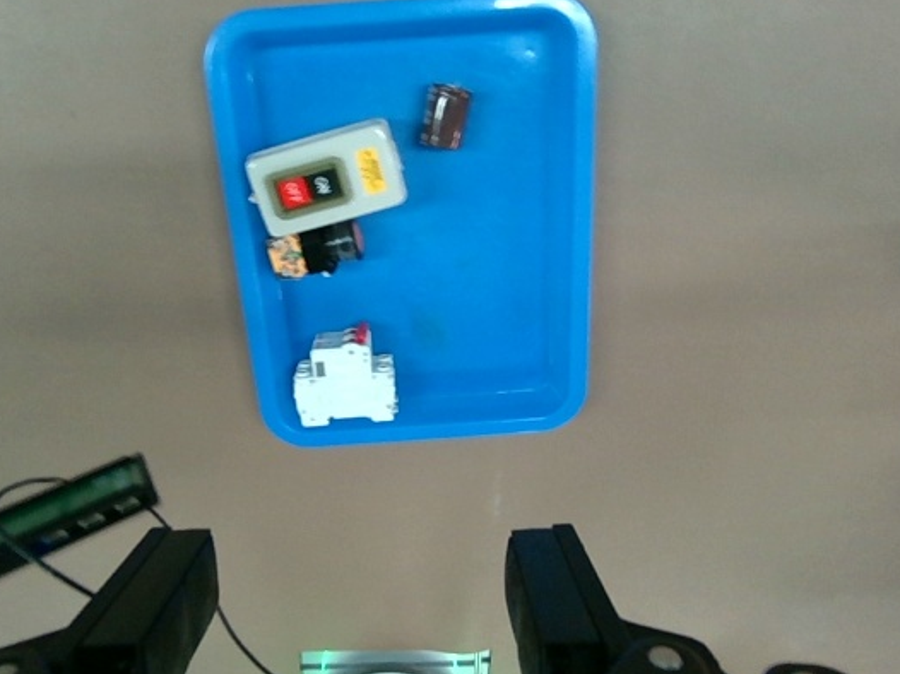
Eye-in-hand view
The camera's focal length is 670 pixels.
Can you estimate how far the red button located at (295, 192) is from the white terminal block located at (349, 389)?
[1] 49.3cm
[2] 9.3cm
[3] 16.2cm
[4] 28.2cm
3
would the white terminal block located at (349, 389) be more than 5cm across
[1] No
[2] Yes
2
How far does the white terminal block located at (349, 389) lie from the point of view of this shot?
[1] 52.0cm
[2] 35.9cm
1
